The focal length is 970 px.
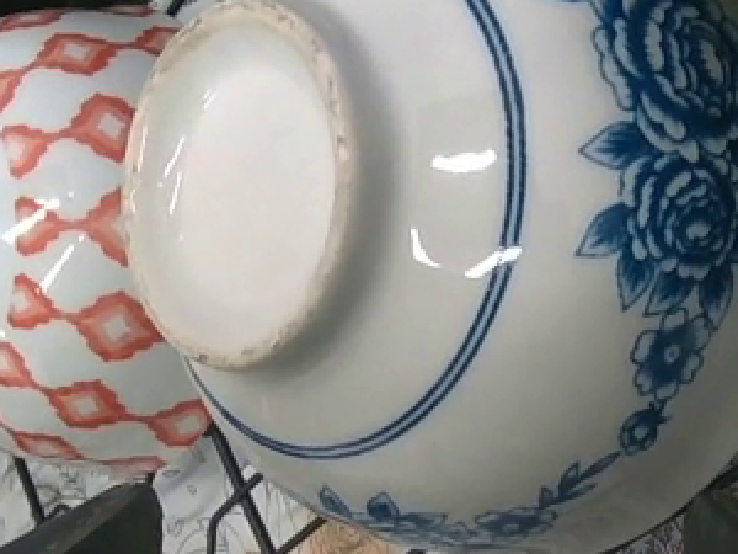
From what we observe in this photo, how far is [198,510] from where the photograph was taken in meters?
0.271

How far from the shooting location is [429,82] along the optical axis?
0.115 meters

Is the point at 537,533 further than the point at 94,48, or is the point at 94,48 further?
the point at 94,48

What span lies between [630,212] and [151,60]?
0.137 meters

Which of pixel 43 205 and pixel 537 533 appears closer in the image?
pixel 537 533

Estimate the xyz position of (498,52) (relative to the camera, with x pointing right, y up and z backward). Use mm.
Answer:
(15, 25, -114)

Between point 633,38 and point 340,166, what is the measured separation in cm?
3.8

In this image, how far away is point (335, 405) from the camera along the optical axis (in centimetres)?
12.4

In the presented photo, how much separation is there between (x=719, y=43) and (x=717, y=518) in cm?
6.3

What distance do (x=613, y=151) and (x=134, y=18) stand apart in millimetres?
151

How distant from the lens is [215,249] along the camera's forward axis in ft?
0.425

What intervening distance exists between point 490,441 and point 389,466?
0.015 meters

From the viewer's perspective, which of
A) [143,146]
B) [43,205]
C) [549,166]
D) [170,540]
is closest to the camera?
[549,166]

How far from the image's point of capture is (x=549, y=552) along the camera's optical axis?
13.5 centimetres

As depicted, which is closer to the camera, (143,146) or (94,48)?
(143,146)

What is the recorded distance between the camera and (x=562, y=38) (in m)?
0.114

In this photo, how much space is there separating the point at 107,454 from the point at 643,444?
13.3 cm

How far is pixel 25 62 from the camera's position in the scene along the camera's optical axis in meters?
0.212

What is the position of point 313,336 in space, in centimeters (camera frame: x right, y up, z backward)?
(-0.7, -0.7, -11.9)

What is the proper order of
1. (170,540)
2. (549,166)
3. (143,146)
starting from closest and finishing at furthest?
(549,166), (143,146), (170,540)

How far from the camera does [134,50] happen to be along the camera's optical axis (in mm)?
219

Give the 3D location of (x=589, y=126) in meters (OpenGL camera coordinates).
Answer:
(0.025, 0.017, -0.112)

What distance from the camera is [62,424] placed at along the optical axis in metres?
0.206
